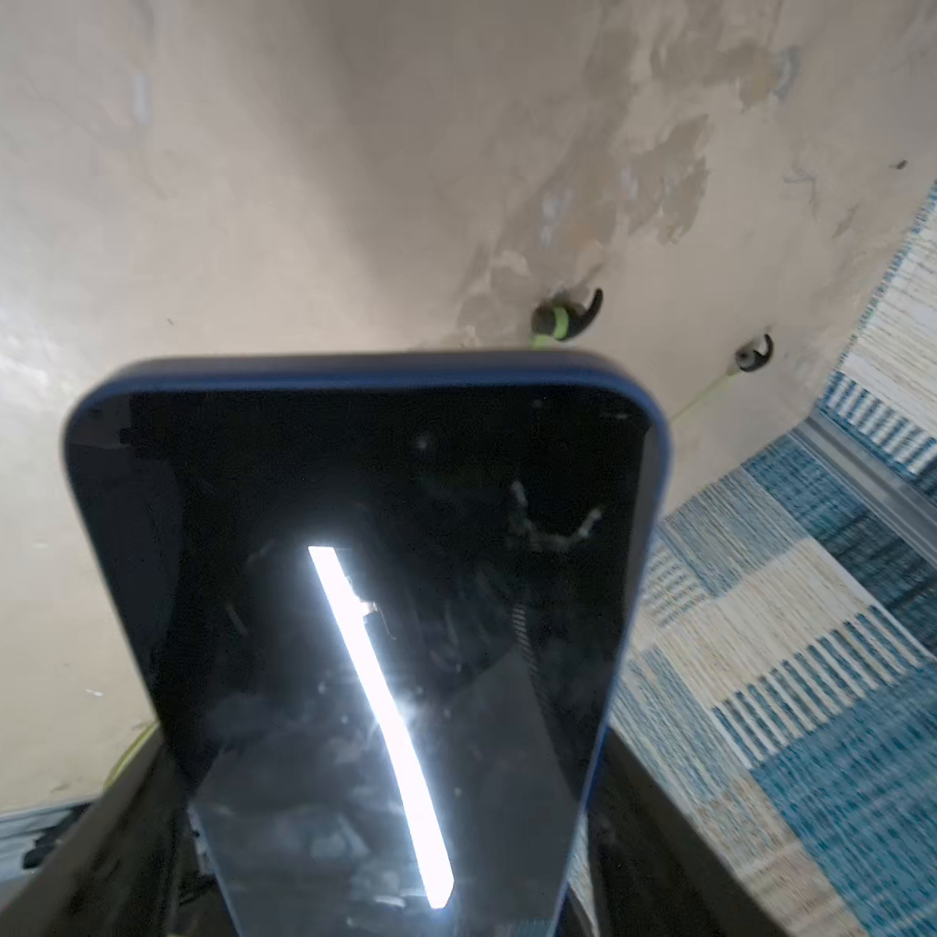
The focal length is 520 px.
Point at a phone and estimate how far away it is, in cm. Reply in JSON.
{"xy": [436, 489], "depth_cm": 6.4}
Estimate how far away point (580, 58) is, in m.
0.156
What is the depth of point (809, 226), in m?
0.291
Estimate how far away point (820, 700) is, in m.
0.563
